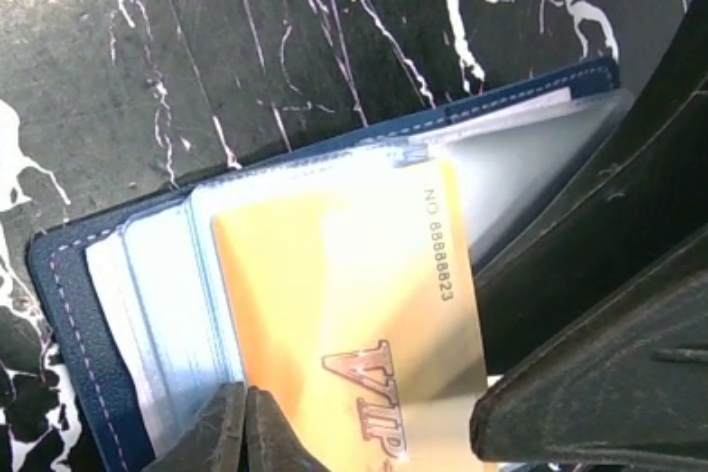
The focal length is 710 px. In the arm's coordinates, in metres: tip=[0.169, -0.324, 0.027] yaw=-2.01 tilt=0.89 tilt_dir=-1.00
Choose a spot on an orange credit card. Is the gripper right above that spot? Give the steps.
Orange credit card: at (356, 349)
Going straight down, the gripper lands at: (212, 392)
Gap right in the picture: about 0.025 m
Gap up in the picture: about 0.011 m
Picture right, in the arm's axes = (cos(yaw), sin(yaw)) = (cos(-2.01), sin(-2.01)) = (-0.425, -0.905)
Picture up, in the arm's axes = (-sin(yaw), cos(yaw)) = (0.905, -0.425)
Move = gap right * picture right + gap up * picture up = 0.025 * (-0.425, -0.905) + 0.011 * (0.905, -0.425) = (-0.001, -0.027) m
New position = tip + move = (0.169, -0.324) + (-0.001, -0.027) = (0.168, -0.351) m
Length of the move = sqrt((-0.001)^2 + (-0.027)^2) = 0.027 m
Lined up (within 0.02 m)? 0.027 >= 0.02, so no
